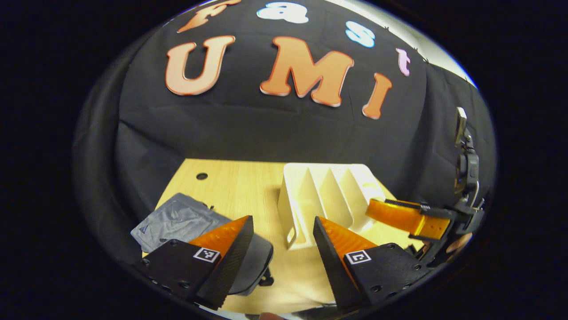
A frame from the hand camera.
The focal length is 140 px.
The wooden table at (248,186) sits 578 mm from the camera.
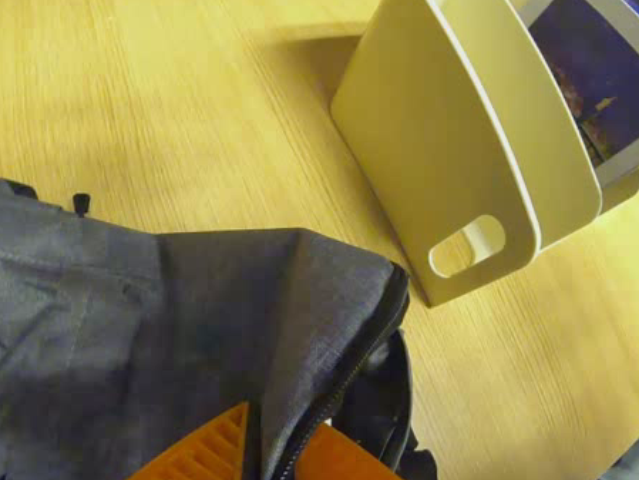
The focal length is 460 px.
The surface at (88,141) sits 320 mm from the camera.
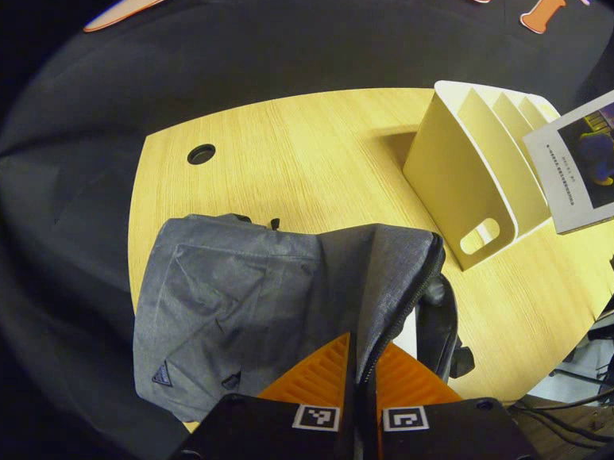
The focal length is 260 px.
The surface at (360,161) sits 418 mm from the camera.
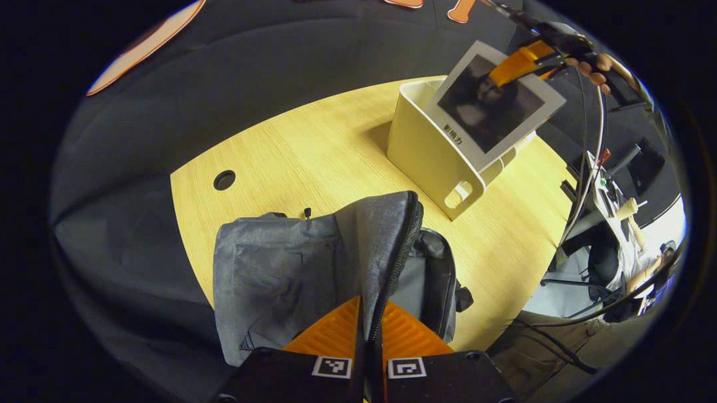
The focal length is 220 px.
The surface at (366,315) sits 105 mm from the camera.
